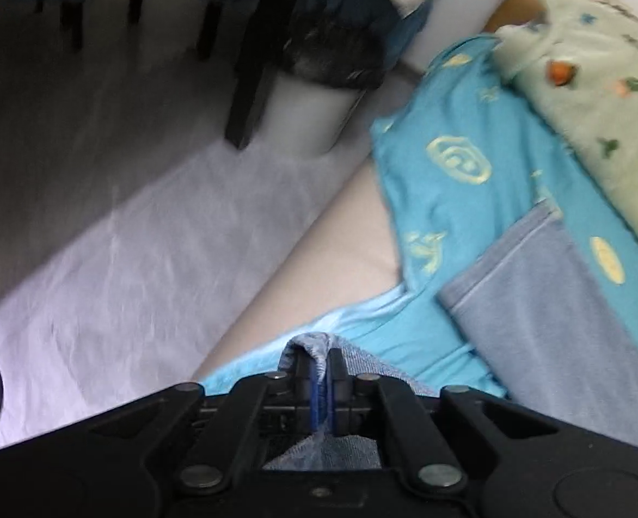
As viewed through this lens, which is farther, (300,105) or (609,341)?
(300,105)

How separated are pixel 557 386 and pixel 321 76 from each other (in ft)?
2.095

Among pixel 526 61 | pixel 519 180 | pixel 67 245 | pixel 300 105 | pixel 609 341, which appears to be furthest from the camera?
pixel 300 105

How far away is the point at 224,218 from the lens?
751mm

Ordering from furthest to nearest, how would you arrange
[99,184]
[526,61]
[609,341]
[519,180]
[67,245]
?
[99,184]
[67,245]
[526,61]
[519,180]
[609,341]

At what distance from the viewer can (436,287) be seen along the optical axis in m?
0.308

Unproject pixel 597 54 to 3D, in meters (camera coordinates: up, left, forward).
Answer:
(0.354, -0.480, 0.510)

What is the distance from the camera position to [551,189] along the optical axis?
18.11 inches

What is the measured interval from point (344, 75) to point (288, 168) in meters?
0.248

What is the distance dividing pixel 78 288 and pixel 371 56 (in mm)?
707

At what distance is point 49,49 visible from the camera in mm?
829

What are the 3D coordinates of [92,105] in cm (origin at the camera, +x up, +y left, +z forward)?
(35.6, 52.3, 78.2)

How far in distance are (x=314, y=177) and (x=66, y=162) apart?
53.6 cm

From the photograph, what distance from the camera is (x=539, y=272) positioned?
34.4 cm

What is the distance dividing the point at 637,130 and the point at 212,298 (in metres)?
0.778

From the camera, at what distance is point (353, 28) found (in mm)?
779

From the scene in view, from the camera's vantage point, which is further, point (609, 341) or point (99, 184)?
point (99, 184)

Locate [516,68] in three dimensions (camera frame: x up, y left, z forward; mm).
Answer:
(298, -308, 529)

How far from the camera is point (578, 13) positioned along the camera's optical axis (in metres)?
0.570

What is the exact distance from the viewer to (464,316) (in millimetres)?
285

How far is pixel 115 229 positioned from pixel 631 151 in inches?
35.16

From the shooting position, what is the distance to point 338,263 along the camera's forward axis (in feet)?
1.035
